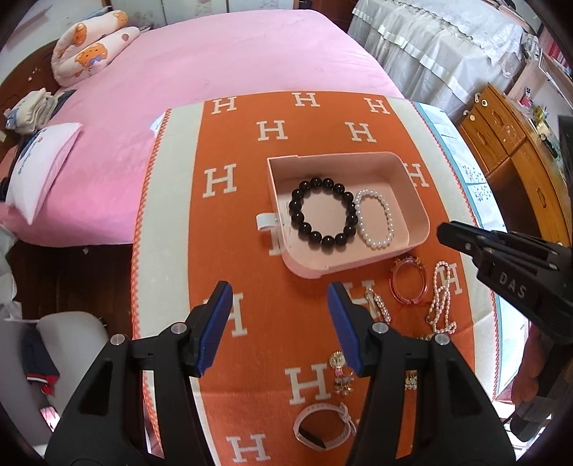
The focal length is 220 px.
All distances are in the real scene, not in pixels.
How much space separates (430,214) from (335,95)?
1.043 feet

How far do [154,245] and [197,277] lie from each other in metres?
0.08

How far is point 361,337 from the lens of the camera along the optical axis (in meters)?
0.07

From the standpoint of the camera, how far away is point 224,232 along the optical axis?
11.15 inches

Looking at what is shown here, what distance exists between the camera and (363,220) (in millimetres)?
291

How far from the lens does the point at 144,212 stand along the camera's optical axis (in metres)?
0.29

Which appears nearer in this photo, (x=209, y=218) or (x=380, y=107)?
(x=209, y=218)

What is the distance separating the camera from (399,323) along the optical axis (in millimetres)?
241

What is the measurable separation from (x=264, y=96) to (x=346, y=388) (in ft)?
1.71

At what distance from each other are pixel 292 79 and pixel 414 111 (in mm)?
445

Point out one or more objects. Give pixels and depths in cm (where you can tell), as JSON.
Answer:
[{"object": "pearl necklace", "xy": [442, 298]}, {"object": "wooden dresser", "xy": [519, 151]}, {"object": "orange H-pattern blanket", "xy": [251, 215]}, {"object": "white pearl bracelet", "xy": [376, 245]}, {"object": "pink tray", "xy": [412, 201], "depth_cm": 27.2}, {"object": "white watch band", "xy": [322, 427]}]

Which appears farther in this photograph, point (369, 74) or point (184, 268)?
point (369, 74)

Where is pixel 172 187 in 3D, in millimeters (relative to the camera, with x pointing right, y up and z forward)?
(-167, 60, 307)

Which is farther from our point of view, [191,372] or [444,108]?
[444,108]

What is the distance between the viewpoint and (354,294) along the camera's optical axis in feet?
0.84

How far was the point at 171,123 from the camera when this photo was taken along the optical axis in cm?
36.8

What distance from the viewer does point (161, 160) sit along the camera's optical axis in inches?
12.92

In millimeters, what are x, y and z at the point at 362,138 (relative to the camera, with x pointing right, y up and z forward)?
(148, 162, 363)
